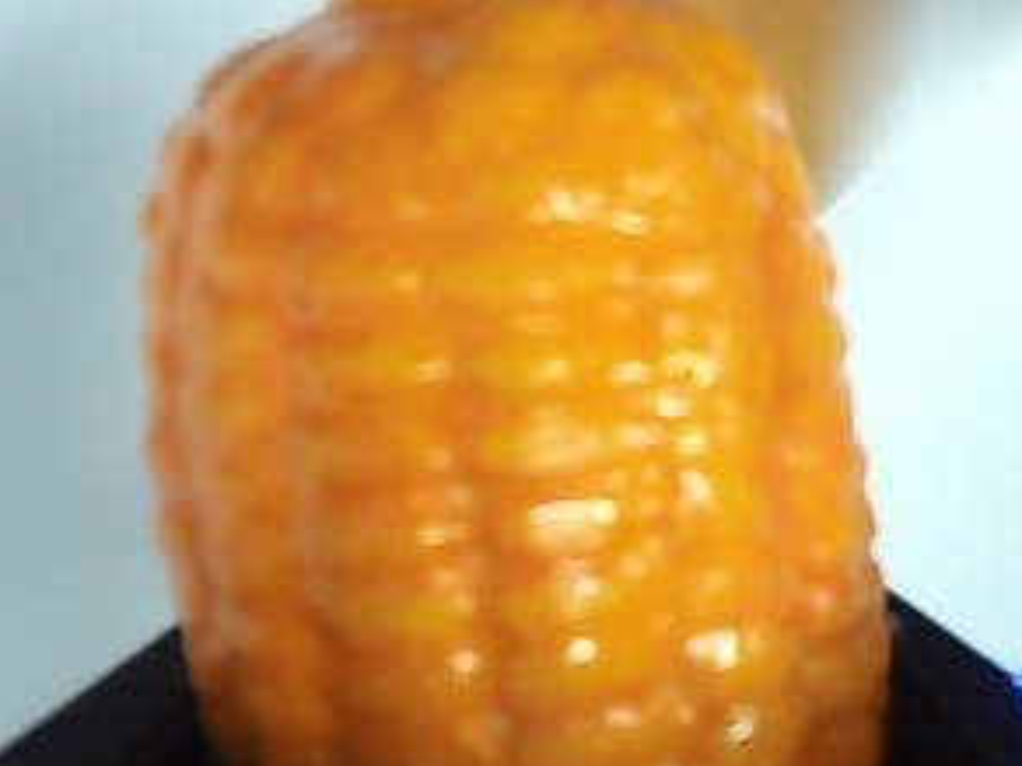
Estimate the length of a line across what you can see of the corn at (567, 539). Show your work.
Actual span ≈ 4.4 cm
Edge pixels: (178, 600), (859, 494)
Apparent span = √((859 − 178)² + (600 − 494)²) = 689 px
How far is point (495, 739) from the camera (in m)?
0.090
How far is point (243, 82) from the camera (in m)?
0.098
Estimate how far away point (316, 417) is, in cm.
9.1
